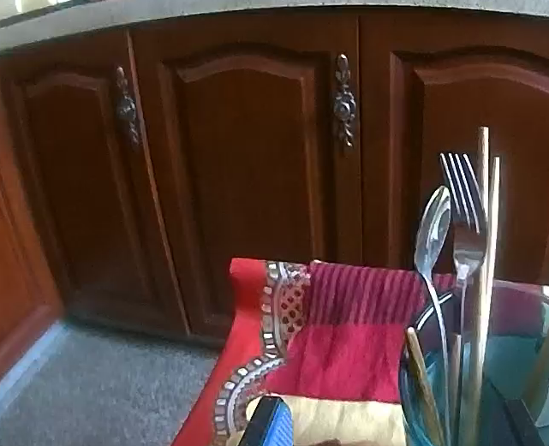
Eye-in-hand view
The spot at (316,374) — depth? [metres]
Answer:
0.415 m.
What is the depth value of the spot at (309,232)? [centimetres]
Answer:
92.2 cm.
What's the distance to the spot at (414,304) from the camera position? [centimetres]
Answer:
41.8 cm.
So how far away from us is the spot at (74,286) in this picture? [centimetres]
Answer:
124.7 cm.
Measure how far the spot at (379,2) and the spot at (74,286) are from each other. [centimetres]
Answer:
96.4 cm.
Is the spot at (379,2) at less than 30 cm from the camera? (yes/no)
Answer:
No.
